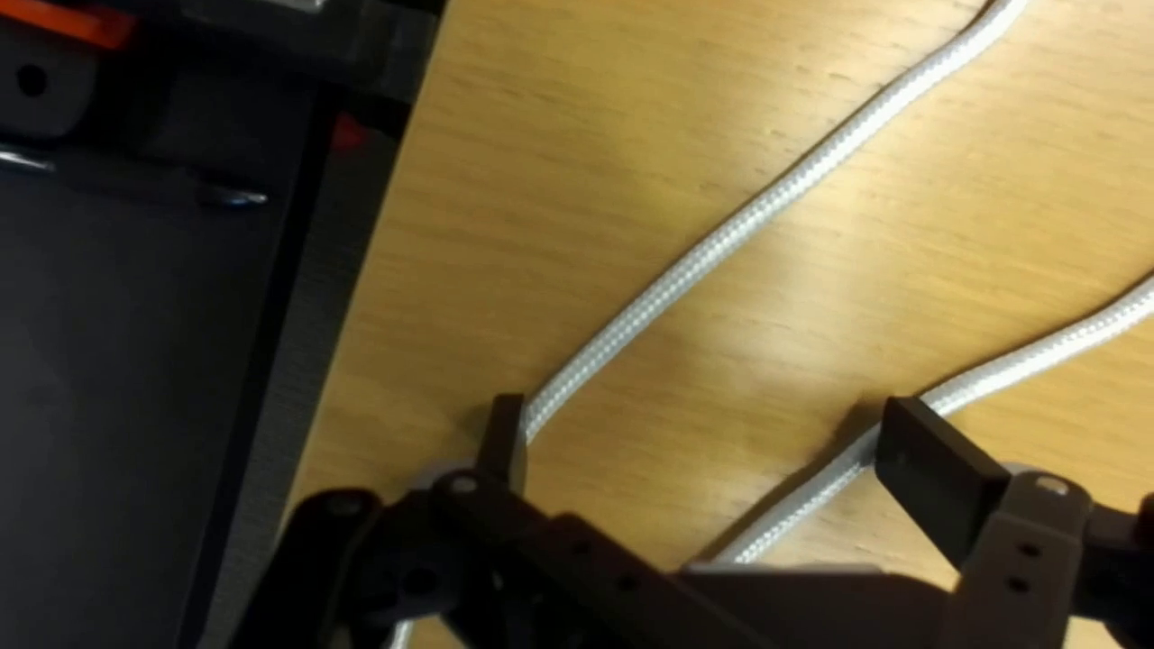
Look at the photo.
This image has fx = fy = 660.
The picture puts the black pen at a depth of 146 millimeters.
